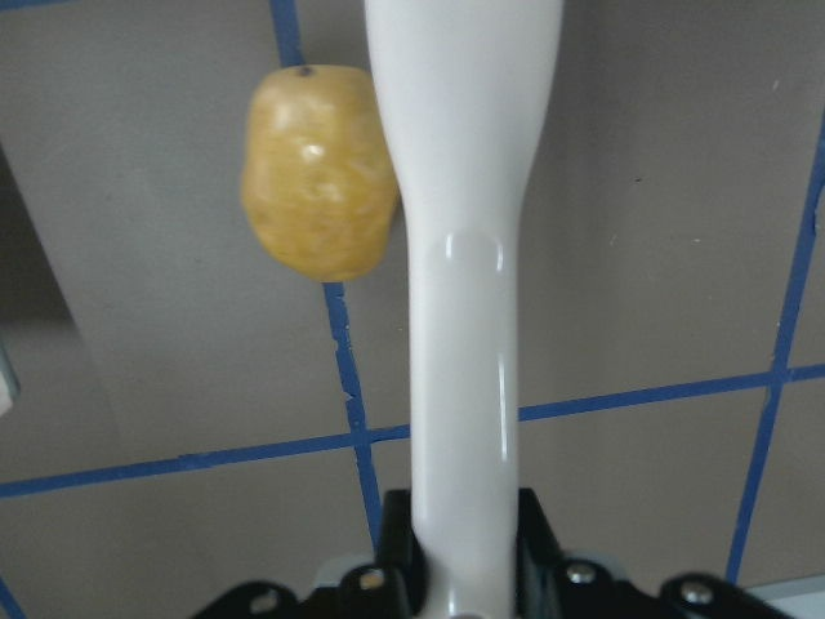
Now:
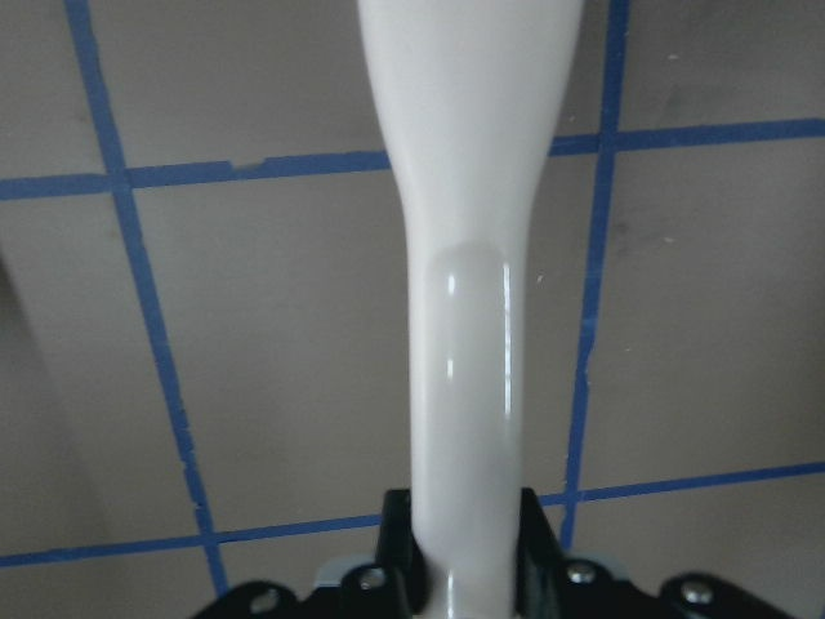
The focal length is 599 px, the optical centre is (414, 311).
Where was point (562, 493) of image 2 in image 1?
[768, 371]
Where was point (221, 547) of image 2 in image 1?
[373, 447]
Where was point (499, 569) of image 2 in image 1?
moved
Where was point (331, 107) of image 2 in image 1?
out of view
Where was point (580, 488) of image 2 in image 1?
[790, 364]
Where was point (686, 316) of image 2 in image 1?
out of view
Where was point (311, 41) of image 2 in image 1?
out of view
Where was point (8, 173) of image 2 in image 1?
out of view
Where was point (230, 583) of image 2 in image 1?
[381, 491]
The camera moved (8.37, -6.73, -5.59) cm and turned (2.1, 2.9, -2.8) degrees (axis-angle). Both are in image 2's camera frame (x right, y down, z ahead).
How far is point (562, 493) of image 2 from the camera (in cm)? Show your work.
Match in image 1: (768, 371)
Lens distortion: small
Without the rotation = (768, 371) rotated by (-2.1, -2.9, 2.8) degrees = (726, 407)
Shift in x = 726 - 562 = 164 px
Pixels from centre = 726 - 414 = 312 px
Depth = (focal length * move right - pixels from centre * move ahead) / shift = (599 * 8.37 - 312 * (-5.59)) / 164 = (5013.63 - (-1744.08)) / 164 = 6757.71 / 164 = 41.2 cm
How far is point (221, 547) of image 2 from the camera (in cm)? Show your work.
Match in image 1: (373, 447)
Lens distortion: small
Without the rotation = (373, 447) rotated by (-2.1, -2.9, 2.8) degrees = (335, 468)
Shift in x = 335 - 221 = 114 px
Pixels from centre = 335 - 414 = -79 px
Depth = (focal length * move right - pixels from centre * move ahead) / shift = (599 * 8.37 - (-79) * (-5.59)) / 114 = (5013.63 - 441.61) / 114 = 4572.02 / 114 = 40.1 cm
